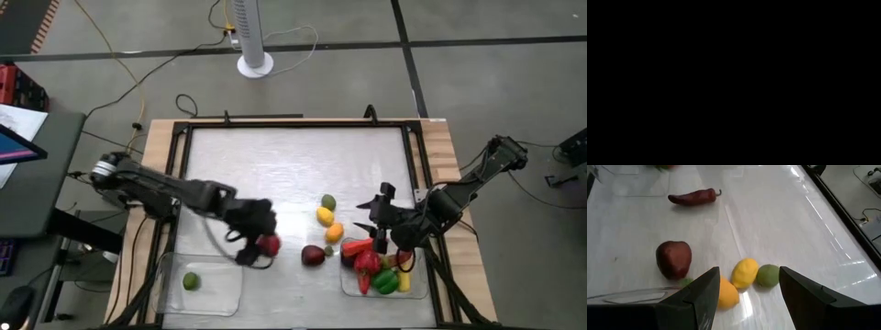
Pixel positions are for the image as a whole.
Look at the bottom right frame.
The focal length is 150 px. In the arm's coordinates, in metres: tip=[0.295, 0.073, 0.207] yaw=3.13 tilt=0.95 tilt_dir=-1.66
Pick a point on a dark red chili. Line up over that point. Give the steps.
Dark red chili: pixel (695, 196)
Spot straight below the gripper: (731, 320)
Offset right in the image ≈ -0.108 m
Offset up in the image ≈ 0.298 m
Image right, in the arm's axes = (cos(yaw), sin(yaw)) = (cos(3.13), sin(3.13)) = (-1.000, 0.012)
Image up, in the arm's axes = (-sin(yaw), cos(yaw)) = (-0.012, -1.000)
Move = offset right × image right + offset up × image up = -0.108 × (-1.000, 0.012) + 0.298 × (-0.012, -1.000) = (0.104, -0.299) m
New position = tip + move = (0.295, 0.073) + (0.104, -0.299) = (0.399, -0.226) m
Distance to move = √(0.104² + (-0.299)²) = 0.317 m
Lined up before the move (within 0.02 m)? 0.317 ≥ 0.02, so no
